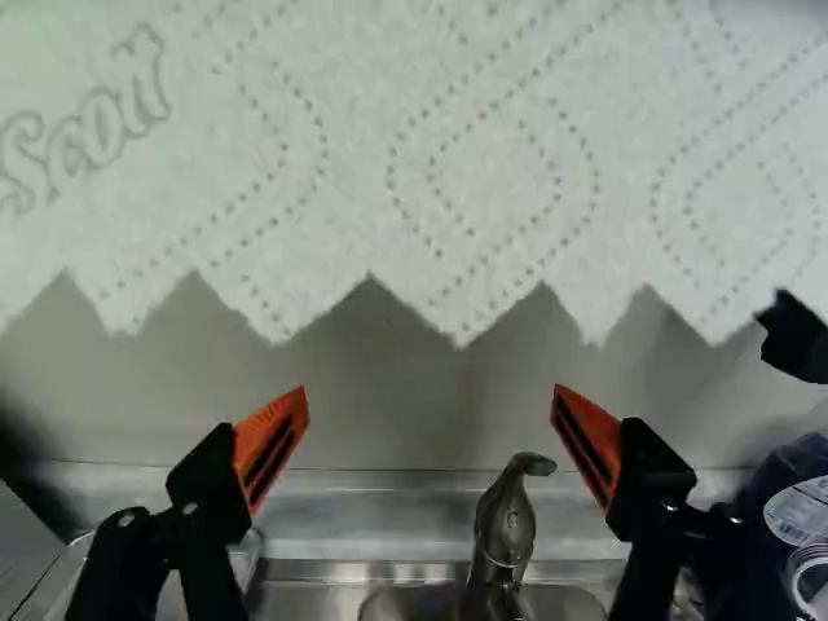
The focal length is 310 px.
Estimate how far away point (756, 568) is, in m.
0.081
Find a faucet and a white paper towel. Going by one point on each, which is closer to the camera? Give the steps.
Faucet: at (505, 516), depth ≈ 23.2 cm
White paper towel: at (463, 154), depth ≈ 4.5 cm
Depths: 4.5 < 23.2
Closer to the camera: white paper towel
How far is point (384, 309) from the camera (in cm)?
27.0
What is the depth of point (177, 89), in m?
0.043
